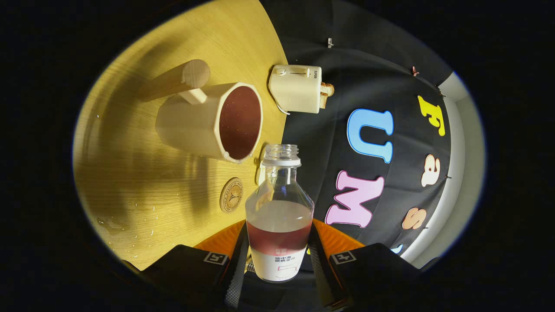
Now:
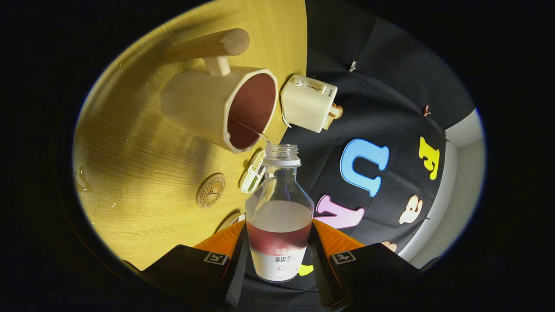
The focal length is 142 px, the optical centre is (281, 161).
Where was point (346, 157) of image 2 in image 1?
[351, 129]
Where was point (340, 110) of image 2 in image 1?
[331, 87]
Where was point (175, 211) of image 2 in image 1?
[206, 223]
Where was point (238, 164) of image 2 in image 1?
[249, 164]
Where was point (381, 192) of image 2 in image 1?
[396, 157]
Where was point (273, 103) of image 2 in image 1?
[259, 107]
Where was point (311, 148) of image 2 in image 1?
[316, 128]
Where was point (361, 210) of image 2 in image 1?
[381, 179]
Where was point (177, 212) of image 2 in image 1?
[208, 223]
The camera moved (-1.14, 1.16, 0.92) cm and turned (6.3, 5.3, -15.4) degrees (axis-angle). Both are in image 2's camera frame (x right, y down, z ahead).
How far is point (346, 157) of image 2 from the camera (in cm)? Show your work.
Match in image 1: (351, 129)
Lens distortion: too large to triangulate
Depth ≈ 71.2 cm
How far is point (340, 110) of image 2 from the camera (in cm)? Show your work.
Match in image 1: (331, 87)
Lens distortion: too large to triangulate
Depth ≈ 45.9 cm
